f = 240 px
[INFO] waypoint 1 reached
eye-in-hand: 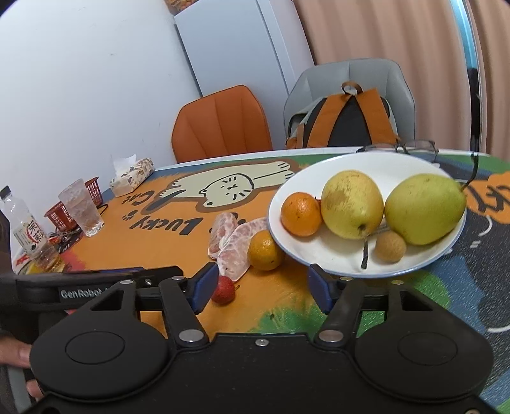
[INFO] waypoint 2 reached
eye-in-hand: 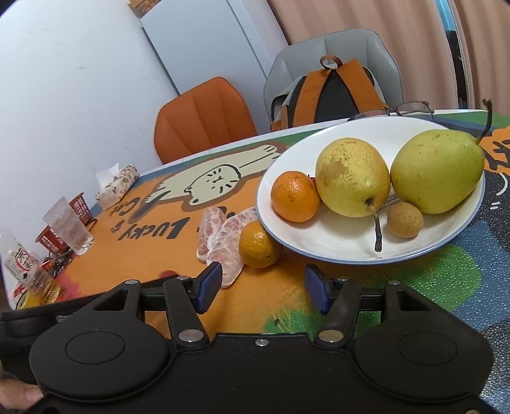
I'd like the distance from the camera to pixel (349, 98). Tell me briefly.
Roughly 54.3 centimetres.
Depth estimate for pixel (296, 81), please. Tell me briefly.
68.8 centimetres or so.
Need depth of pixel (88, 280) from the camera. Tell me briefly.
Depth: 31.7 centimetres.
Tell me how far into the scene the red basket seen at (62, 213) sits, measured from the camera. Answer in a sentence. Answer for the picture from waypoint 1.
I'd estimate 49.7 centimetres.
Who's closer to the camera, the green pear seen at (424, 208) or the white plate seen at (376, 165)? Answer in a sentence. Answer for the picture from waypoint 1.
The green pear is in front.
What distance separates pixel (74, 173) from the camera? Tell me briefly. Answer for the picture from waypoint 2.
Close to 68.4 centimetres.
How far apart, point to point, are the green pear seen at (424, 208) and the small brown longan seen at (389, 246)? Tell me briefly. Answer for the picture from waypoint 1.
About 4.3 centimetres.
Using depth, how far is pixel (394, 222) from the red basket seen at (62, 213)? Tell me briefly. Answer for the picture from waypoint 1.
About 74.9 centimetres.
